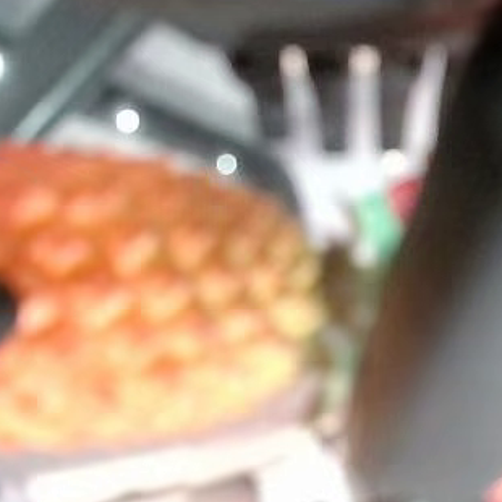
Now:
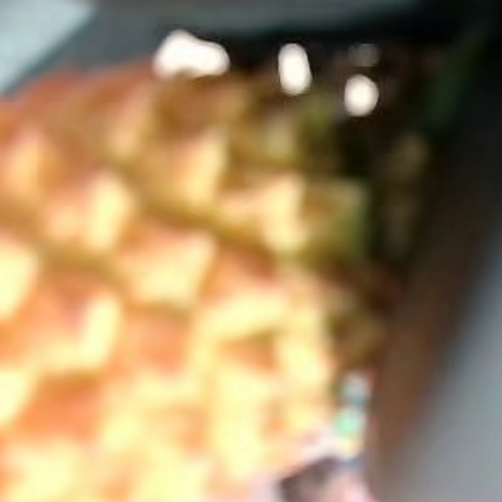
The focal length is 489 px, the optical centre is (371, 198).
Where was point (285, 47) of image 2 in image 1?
on the gripper
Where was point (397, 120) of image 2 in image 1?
moved
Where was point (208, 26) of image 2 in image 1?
on the gripper
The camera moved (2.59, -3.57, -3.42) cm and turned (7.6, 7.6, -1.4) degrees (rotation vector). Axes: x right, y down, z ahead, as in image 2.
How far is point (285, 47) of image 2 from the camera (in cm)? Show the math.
Same point in image 1: it moves with the camera, so can't triangulate
Depth ≈ 8.0 cm
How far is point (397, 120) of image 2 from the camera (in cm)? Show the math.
Same point in image 1: it moved, so can't triangulate
Depth ≈ 6.7 cm
